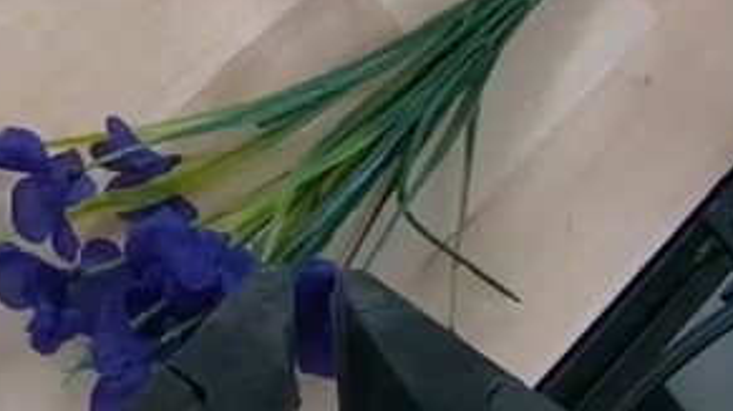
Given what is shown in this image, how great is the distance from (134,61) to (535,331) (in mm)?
144

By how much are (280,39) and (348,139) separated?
0.042m

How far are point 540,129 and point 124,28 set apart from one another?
0.428ft

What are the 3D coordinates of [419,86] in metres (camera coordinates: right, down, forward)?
(0.014, -0.033, 0.228)

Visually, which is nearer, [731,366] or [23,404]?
[23,404]

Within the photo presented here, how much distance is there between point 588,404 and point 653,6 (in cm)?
12.8

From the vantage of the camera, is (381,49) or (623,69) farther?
(623,69)

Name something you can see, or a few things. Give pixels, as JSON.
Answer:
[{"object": "purple petal", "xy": [313, 308]}]

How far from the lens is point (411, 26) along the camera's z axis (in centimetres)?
25.1

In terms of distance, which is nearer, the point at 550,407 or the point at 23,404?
the point at 550,407

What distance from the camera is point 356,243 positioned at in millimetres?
240

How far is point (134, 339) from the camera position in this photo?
0.584 ft

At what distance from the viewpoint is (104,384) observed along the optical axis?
17.6 centimetres

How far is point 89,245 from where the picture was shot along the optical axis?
0.205 m

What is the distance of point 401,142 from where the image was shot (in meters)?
0.226

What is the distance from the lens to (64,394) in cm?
21.6

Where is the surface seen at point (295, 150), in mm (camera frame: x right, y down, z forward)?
(-20, -16, 228)

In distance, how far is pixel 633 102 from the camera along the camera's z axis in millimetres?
273
